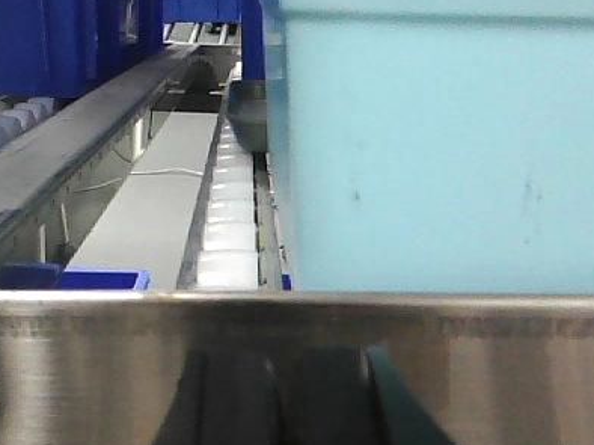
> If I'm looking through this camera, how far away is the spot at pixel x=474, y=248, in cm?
approx. 23.2 cm
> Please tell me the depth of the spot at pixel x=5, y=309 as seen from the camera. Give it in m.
approx. 0.202 m
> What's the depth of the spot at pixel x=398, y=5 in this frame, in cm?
approx. 21.0 cm
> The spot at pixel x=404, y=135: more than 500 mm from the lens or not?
no
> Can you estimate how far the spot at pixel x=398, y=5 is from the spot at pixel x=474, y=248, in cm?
approx. 7.7 cm
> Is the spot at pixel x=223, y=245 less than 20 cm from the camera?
no
